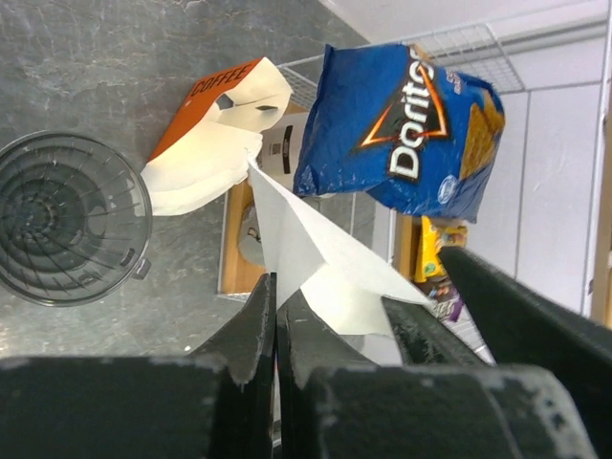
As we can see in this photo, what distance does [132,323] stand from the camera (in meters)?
0.46

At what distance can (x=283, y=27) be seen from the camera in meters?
0.63

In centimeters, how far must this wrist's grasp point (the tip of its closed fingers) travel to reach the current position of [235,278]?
42.8

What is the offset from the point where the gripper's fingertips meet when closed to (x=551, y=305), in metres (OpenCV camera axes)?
(0.108, 0.011, 0.021)

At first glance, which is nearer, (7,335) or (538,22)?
(7,335)

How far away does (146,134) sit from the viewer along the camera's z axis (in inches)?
18.06

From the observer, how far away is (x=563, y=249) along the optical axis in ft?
2.40

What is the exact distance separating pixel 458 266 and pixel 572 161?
0.68m

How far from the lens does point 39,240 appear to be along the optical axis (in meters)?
0.28

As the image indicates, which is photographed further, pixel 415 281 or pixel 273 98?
pixel 273 98

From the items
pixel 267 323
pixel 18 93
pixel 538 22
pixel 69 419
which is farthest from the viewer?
pixel 538 22

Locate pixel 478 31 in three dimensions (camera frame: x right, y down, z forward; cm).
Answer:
(31.5, -36.4, 77.2)

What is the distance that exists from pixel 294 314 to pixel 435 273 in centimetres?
36.6

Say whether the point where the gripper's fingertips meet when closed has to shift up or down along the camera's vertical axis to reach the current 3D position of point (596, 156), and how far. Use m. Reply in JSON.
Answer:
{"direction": "up", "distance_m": 0.074}

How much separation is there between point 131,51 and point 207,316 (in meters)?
0.33

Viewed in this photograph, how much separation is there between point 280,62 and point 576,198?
54.6 cm

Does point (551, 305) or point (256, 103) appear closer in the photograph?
point (551, 305)

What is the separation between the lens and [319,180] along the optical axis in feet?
1.28

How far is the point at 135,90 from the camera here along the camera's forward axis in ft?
1.46

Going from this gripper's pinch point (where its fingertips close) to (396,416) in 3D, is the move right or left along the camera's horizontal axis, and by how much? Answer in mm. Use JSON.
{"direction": "right", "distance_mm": 17}

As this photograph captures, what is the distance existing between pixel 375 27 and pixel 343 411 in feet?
2.82

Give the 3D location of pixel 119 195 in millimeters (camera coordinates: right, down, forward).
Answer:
(-129, -23, 276)

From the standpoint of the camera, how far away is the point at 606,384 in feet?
0.51

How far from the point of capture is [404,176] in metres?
0.39

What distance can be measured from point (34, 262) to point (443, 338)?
0.814 feet

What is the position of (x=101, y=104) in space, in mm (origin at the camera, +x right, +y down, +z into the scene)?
(-212, -130, 415)

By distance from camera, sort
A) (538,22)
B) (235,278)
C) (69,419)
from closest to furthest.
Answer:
1. (69,419)
2. (235,278)
3. (538,22)
